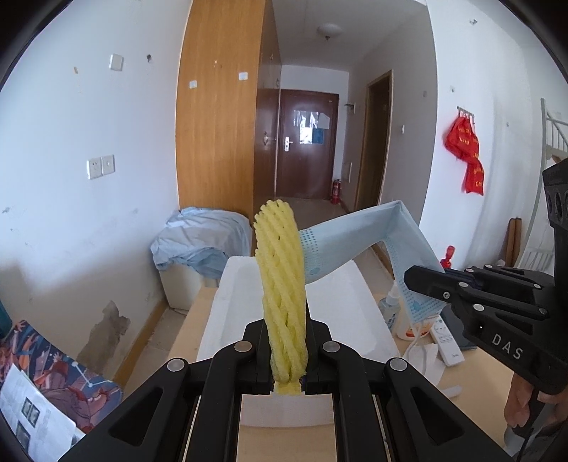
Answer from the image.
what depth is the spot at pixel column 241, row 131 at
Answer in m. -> 1.302 m.
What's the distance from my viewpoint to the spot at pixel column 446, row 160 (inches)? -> 47.8 in.
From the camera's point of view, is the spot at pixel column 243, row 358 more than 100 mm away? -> No.
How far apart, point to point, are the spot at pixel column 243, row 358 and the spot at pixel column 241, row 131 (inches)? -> 59.2 in.
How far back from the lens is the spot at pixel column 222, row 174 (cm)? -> 144.1 cm.
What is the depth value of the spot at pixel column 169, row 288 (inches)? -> 49.9 in.
